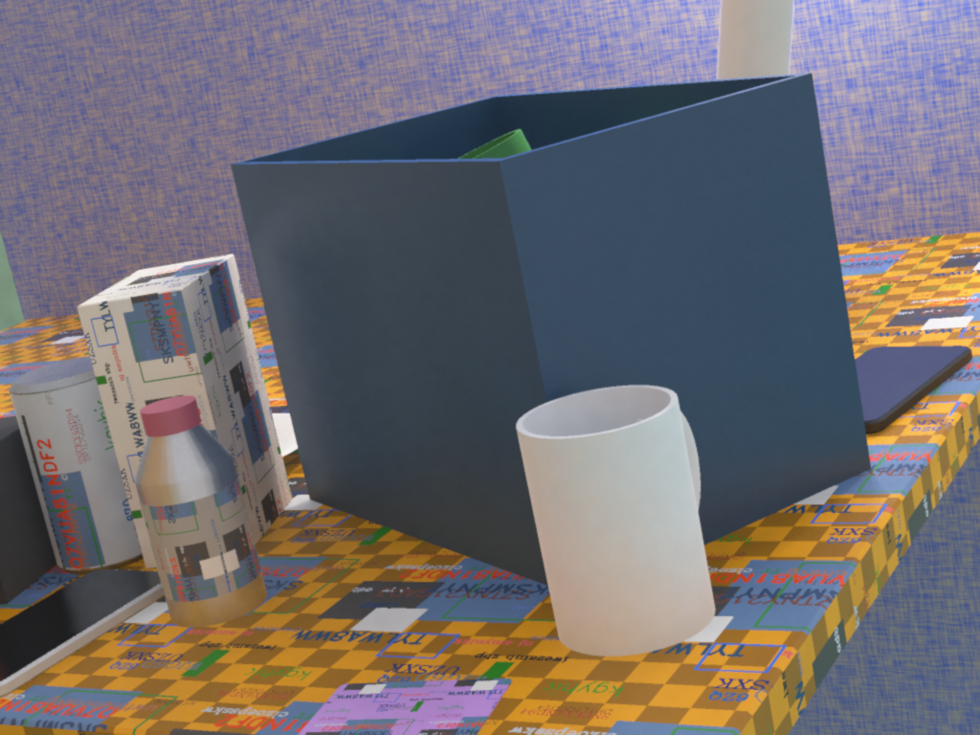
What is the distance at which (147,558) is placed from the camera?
99.4 centimetres

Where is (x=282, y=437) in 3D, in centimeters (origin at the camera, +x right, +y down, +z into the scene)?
(-14.9, 5.0, 119.0)

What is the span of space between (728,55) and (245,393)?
1.515ft

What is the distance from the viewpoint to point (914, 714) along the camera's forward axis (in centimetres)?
160.7

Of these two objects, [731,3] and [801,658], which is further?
[731,3]

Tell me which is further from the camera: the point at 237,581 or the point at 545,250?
the point at 237,581

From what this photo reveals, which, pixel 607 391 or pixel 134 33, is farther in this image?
pixel 134 33

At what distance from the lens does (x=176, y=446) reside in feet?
2.857

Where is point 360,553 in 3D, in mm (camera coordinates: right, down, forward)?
(-74, 106, 948)

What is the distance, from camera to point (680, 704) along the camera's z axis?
688 millimetres

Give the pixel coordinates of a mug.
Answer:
(618, 519)

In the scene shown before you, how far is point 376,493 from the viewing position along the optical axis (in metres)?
0.981

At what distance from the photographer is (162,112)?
1812mm

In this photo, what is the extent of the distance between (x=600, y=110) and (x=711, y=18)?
0.515 metres

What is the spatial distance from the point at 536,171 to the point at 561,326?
75mm

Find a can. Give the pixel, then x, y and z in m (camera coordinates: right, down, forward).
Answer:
[75,467], at (-0.247, 0.059, 0.987)

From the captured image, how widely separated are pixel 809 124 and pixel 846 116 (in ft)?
2.023

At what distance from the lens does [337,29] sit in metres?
1.675

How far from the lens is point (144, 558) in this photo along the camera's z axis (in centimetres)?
99.4
